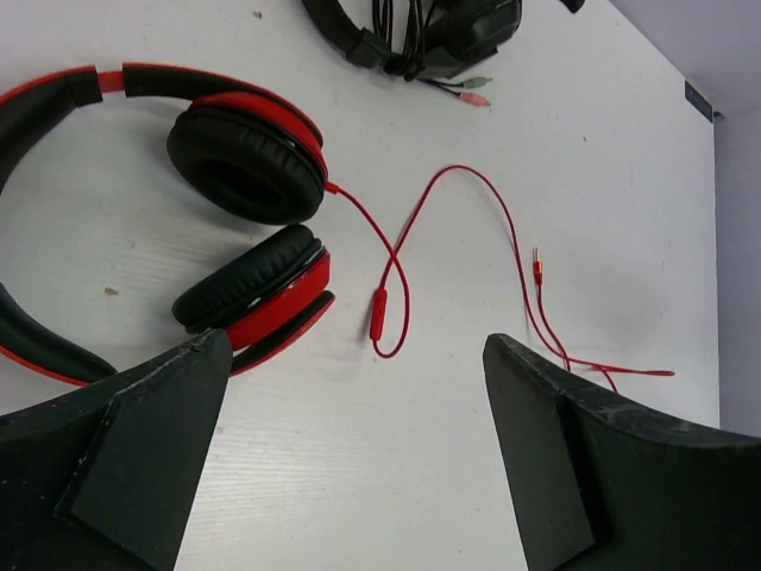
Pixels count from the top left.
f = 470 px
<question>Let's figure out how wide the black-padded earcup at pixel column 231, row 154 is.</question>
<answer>Around 8.4 cm, I'd say.</answer>
